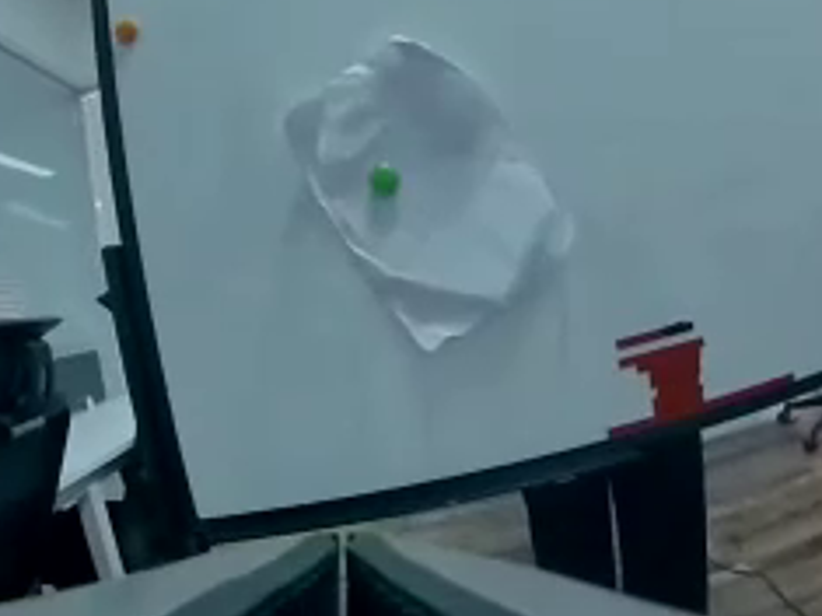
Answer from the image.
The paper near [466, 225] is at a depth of 52 centimetres.
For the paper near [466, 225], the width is 20 centimetres.
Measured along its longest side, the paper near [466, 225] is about 29 centimetres.
